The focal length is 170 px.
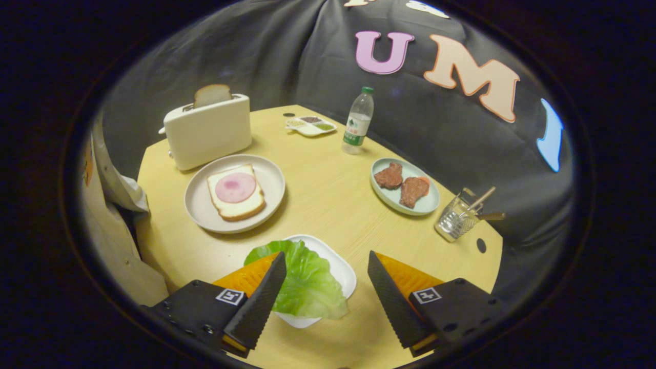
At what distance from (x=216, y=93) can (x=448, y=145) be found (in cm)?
69.6

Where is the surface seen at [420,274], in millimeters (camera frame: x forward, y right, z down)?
(92, 61, 67)

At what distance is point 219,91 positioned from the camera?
24.1cm

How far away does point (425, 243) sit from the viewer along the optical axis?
30.2 cm

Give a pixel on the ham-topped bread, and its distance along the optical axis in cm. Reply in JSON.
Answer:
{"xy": [236, 192], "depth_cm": 26.6}

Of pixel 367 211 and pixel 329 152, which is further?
pixel 329 152

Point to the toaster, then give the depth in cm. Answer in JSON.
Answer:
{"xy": [207, 132], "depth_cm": 27.0}

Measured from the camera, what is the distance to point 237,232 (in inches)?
8.81

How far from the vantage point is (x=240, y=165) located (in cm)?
33.3

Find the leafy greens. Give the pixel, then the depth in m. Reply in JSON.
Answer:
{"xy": [302, 279], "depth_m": 0.194}

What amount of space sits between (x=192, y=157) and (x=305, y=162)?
0.951ft

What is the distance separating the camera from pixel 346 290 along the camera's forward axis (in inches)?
7.90

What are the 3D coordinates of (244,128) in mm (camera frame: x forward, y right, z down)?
(342, -215, -175)

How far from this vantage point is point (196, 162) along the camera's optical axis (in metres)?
0.30

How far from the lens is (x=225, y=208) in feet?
0.79

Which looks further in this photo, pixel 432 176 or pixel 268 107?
pixel 268 107

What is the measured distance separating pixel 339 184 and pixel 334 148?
0.562ft

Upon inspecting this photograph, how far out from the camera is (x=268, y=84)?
0.68 metres

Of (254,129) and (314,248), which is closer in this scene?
(314,248)

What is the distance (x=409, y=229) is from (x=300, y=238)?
0.743 feet
